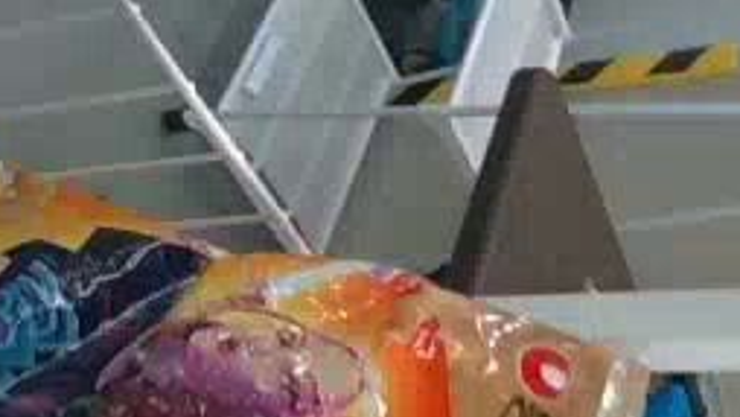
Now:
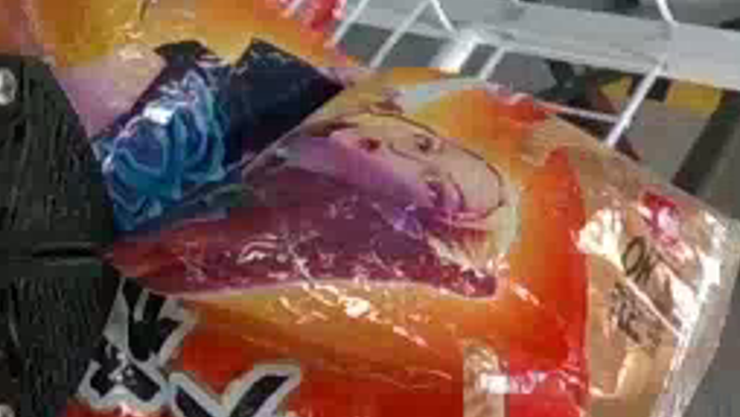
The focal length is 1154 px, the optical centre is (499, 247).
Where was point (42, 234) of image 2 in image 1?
moved
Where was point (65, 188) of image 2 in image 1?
moved
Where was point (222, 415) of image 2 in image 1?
moved
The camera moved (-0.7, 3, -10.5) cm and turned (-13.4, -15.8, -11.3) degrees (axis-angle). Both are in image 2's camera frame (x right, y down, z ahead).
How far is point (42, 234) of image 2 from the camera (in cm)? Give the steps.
Same point in image 1: it moved, so can't triangulate
Estimated depth ≈ 16.2 cm
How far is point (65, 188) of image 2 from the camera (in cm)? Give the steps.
Same point in image 1: it moved, so can't triangulate
Estimated depth ≈ 16.7 cm
